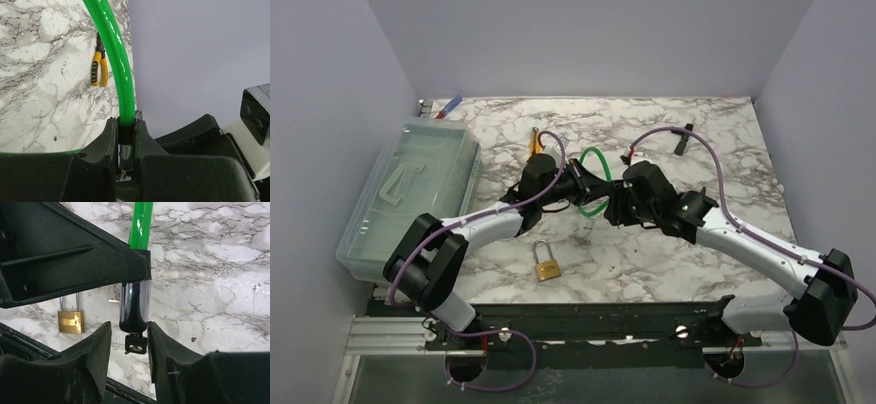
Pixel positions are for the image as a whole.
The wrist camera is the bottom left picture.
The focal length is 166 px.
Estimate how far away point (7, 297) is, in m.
0.09
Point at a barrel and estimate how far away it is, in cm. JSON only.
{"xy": [134, 305], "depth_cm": 11.4}
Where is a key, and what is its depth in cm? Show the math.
Pixel: (136, 344)
Edges: (125, 344), (147, 344)
Apparent size = 147 − 125 = 22 px
Physical size ≈ 1.8 cm
Depth = focal length × physical size / apparent size = 166 × 1.8 / 22 = 13.6 cm
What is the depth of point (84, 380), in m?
0.07
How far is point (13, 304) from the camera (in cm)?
9.1
